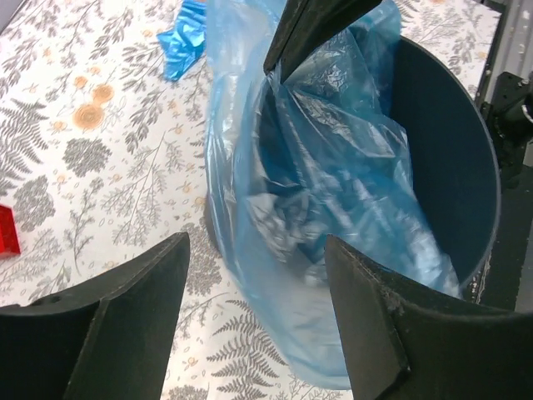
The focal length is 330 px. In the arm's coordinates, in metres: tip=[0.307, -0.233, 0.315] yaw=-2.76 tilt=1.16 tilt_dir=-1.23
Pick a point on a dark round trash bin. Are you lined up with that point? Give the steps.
Dark round trash bin: pixel (455, 174)
Going straight down, the gripper lands at: (251, 252)
Error right in the picture: about 0.162 m
Error up in the picture: about 0.068 m
Picture right, in the arm's axes = (cos(yaw), sin(yaw)) = (cos(-2.76), sin(-2.76)) = (-0.928, -0.372)
Picture up, in the arm's axes = (-sin(yaw), cos(yaw)) = (0.372, -0.928)
Move = error right * picture right + error up * picture up = 0.162 * (-0.928, -0.372) + 0.068 * (0.372, -0.928) = (-0.125, -0.123) m
Goal = tip + move = (0.307, -0.233) + (-0.125, -0.123) = (0.182, -0.356) m
Length of the move = sqrt((-0.125)^2 + (-0.123)^2) = 0.175 m
Lined up (within 0.02 m)? 0.175 >= 0.02, so no
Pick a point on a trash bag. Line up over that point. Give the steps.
Trash bag: pixel (308, 162)
Going straight down, the gripper lands at: (251, 252)
Error right in the picture: about 0.031 m
Error up in the picture: about 0.050 m
Picture right, in the arm's axes = (cos(yaw), sin(yaw)) = (cos(-2.76), sin(-2.76)) = (-0.928, -0.372)
Picture up, in the arm's axes = (-sin(yaw), cos(yaw)) = (0.372, -0.928)
Move = error right * picture right + error up * picture up = 0.031 * (-0.928, -0.372) + 0.050 * (0.372, -0.928) = (-0.010, -0.058) m
Goal = tip + move = (0.307, -0.233) + (-0.010, -0.058) = (0.297, -0.291) m
Length of the move = sqrt((-0.010)^2 + (-0.058)^2) = 0.059 m
Lined up before moving (within 0.02 m)? 0.059 >= 0.02, so no
